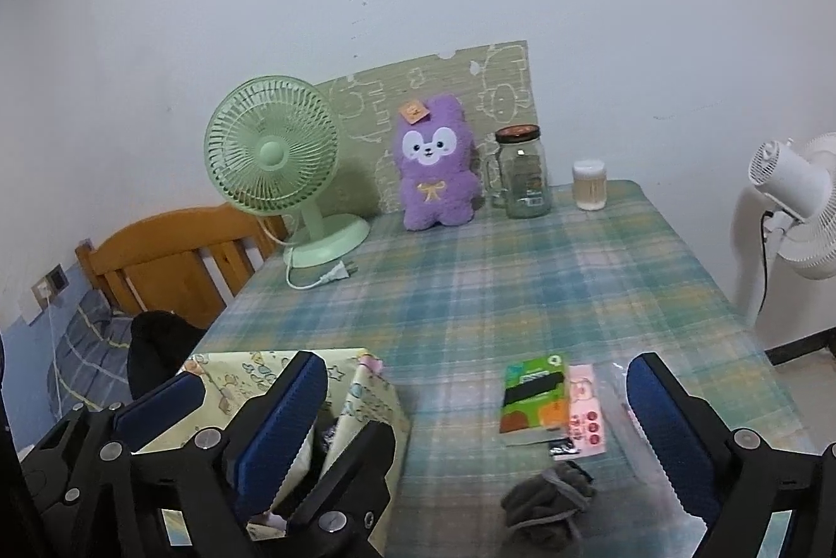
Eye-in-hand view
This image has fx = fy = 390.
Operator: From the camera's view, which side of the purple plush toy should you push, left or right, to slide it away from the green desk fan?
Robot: left
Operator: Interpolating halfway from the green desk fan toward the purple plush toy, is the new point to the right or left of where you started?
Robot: right
